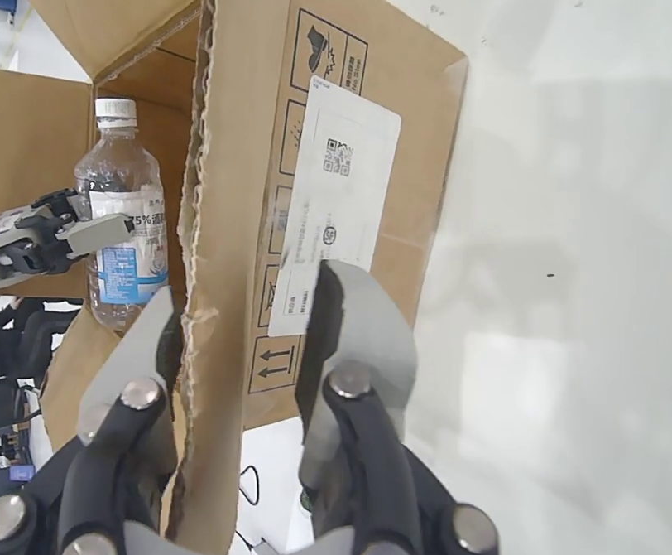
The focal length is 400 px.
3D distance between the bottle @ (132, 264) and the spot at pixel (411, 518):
0.286 meters
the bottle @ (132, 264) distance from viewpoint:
0.288 meters
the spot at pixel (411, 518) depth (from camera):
0.066 meters
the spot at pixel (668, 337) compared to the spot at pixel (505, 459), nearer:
The spot at pixel (668, 337)
